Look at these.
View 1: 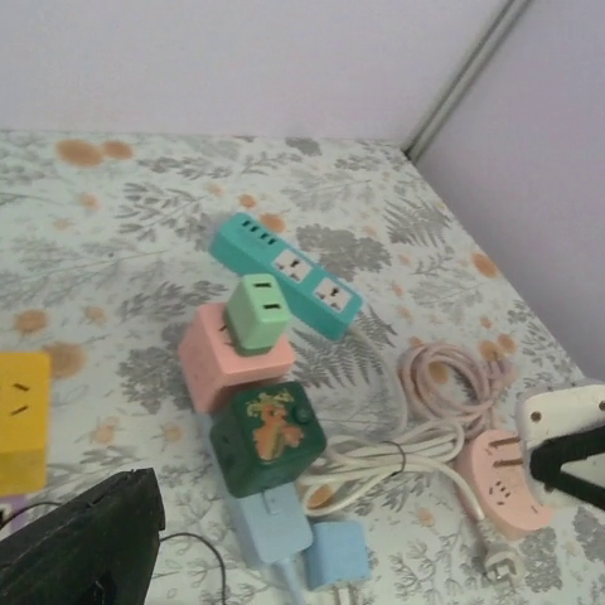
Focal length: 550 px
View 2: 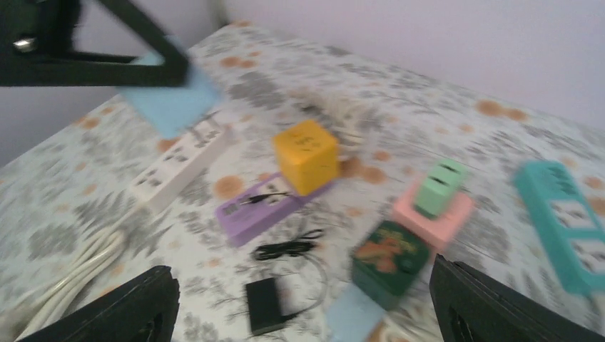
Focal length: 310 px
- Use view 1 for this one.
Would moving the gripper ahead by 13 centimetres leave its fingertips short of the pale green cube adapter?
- Yep
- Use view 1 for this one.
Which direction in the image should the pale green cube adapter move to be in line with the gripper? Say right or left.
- Right
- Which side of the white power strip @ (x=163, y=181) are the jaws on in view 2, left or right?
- Right
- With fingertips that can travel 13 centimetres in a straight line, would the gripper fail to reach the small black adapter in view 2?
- Yep
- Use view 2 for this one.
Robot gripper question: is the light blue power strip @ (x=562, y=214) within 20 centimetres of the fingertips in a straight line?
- Nope
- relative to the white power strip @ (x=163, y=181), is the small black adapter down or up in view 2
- Down
